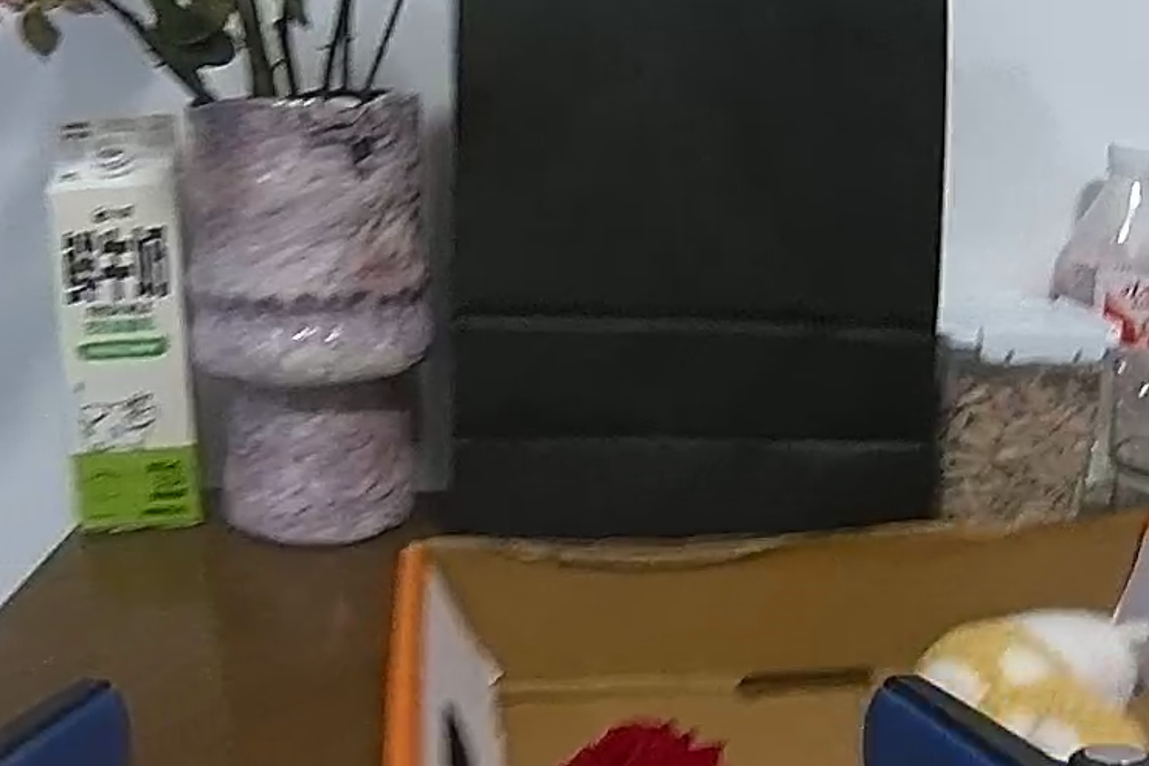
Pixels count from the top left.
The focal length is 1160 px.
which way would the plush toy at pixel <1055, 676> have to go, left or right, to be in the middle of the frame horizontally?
left

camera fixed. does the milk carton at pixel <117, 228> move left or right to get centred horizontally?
right

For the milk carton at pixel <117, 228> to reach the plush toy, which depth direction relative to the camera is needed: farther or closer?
closer

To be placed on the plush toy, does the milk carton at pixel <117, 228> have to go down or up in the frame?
down

